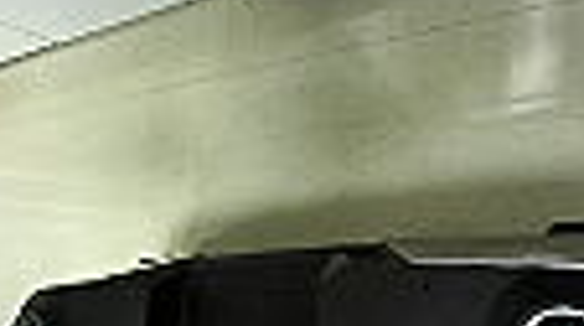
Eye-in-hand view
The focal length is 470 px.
Q: Between the spot at column 64, row 173 and the spot at column 550, row 261, how far is it?
a) 182 centimetres b) 97 centimetres
A: b
Q: the spot at column 498, row 313 or the spot at column 229, row 318 nearer to camera
a) the spot at column 229, row 318 b) the spot at column 498, row 313
A: b
Q: The spot at column 224, row 69 and the spot at column 498, row 313: distance?
a) 15 centimetres b) 31 centimetres c) 131 centimetres d) 64 centimetres
A: d
Q: I need to know which of the spot at column 224, row 69 and the spot at column 64, row 173 is farther from the camera.
a) the spot at column 64, row 173 b) the spot at column 224, row 69
A: a
Q: Can you tell how far the spot at column 224, row 214 is from the camera?
a) 140 centimetres b) 78 centimetres
A: b
Q: Please determine whether the spot at column 162, row 173 is closer to the camera than the spot at column 550, row 261.
a) No b) Yes
A: a
Q: Give an estimate of the distance between the spot at column 162, row 173 and the spot at column 229, row 318.
a) 46 centimetres b) 77 centimetres
A: a
